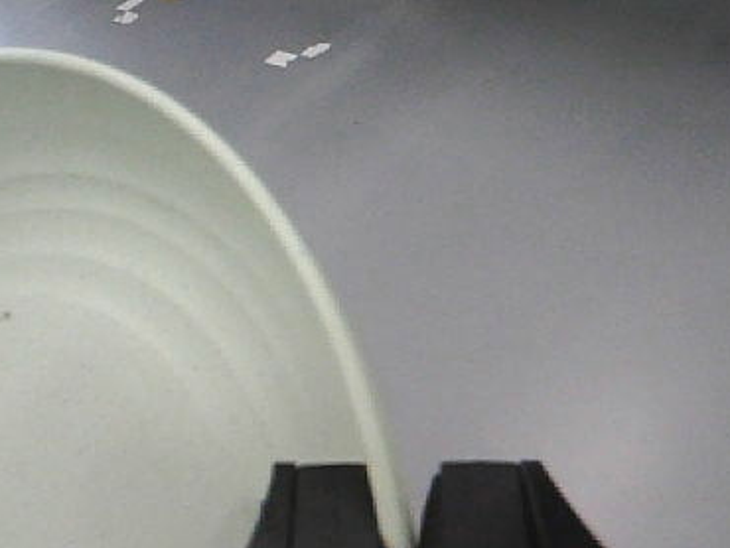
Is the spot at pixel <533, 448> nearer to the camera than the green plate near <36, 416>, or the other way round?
The green plate near <36, 416>.
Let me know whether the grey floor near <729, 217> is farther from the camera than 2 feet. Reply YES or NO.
YES.
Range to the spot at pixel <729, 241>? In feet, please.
4.7 feet.
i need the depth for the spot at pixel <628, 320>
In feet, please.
4.5 feet.
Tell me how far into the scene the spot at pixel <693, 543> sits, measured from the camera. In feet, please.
3.6 feet.
